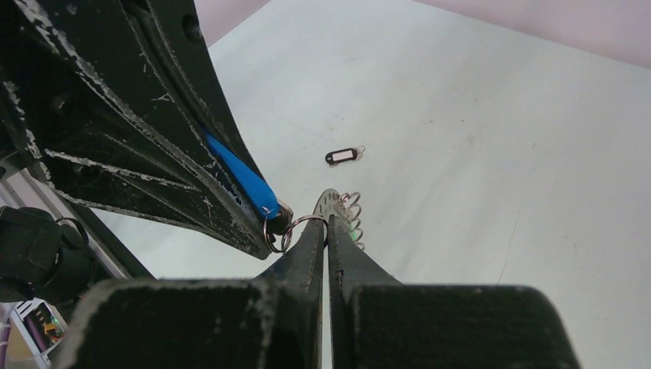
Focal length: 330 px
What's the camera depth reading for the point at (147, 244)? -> About 46.6 cm.
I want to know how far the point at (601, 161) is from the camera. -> The depth is 44.6 cm.
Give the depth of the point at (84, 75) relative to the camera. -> 7.5 cm or so.
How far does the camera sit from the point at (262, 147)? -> Close to 53.1 cm.
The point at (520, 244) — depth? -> The depth is 40.2 cm.
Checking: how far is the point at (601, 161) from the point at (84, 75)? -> approx 56.7 cm
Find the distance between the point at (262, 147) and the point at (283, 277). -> Approximately 46.8 cm.
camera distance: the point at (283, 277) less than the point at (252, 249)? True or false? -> true
